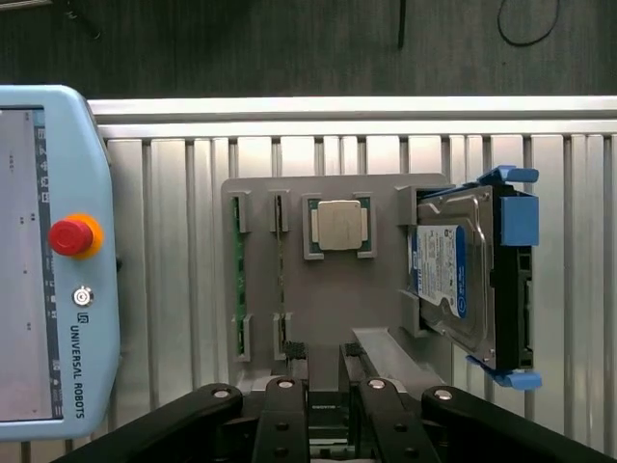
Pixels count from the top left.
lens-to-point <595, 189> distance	0.365 meters
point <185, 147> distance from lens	0.354 meters
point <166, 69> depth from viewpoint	1.176 meters
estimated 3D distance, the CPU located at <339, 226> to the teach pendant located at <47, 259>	0.248 meters
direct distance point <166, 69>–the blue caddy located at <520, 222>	1.234 meters
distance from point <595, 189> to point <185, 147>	0.396 meters
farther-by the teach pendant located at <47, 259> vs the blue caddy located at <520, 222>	0.115 meters
